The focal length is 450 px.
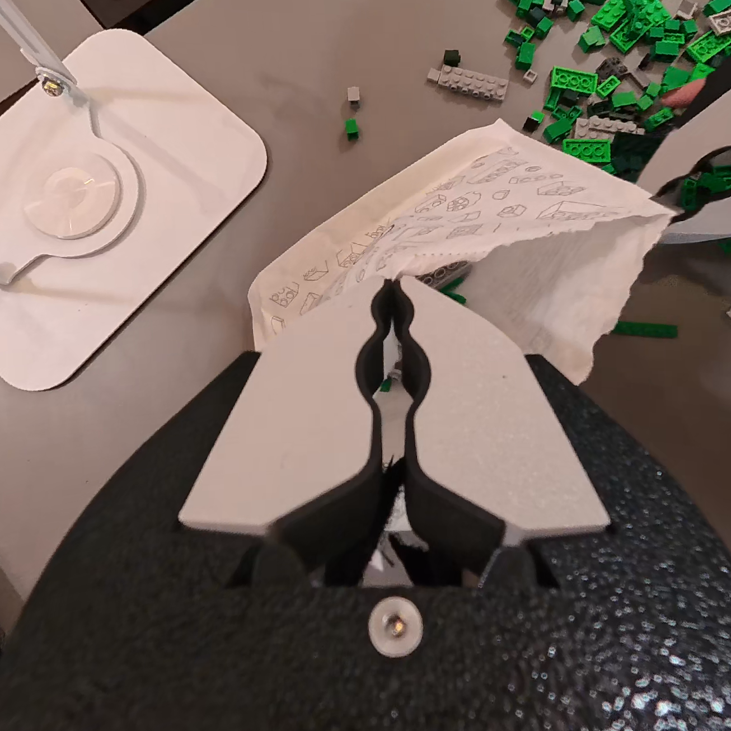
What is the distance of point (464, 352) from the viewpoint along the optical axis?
9.5 cm

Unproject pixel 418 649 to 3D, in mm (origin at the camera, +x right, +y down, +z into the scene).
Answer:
(6, 30, 52)

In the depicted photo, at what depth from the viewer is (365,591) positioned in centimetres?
5.6

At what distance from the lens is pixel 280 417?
0.272 ft

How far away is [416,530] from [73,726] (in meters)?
0.049

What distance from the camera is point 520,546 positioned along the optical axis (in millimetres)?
64

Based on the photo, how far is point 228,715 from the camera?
48mm

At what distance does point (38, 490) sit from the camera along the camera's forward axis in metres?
0.302

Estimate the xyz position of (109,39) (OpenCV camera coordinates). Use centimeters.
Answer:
(-18.2, -23.5, 30.8)

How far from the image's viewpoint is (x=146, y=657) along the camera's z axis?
0.052 meters

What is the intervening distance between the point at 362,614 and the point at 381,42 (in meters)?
0.362

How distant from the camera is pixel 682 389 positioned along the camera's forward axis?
0.282 metres

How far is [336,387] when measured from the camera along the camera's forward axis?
89 mm

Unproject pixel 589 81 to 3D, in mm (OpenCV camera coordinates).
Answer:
(158, -200, 286)
